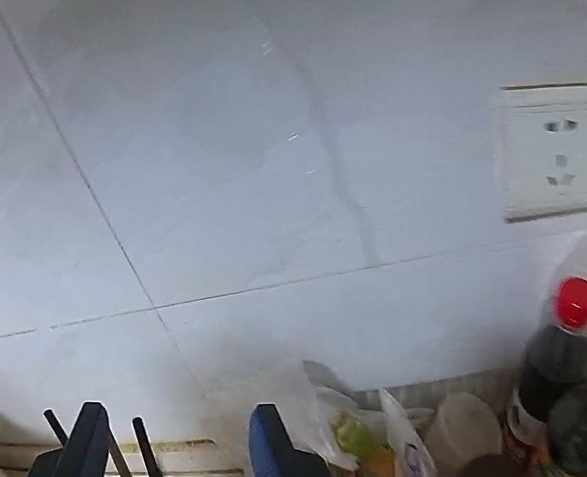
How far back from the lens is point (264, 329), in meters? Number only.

0.320

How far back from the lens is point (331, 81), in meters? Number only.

0.227

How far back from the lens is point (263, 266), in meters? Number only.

0.290

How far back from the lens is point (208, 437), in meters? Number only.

0.394

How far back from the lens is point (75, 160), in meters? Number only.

0.239

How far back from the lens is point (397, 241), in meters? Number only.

0.287

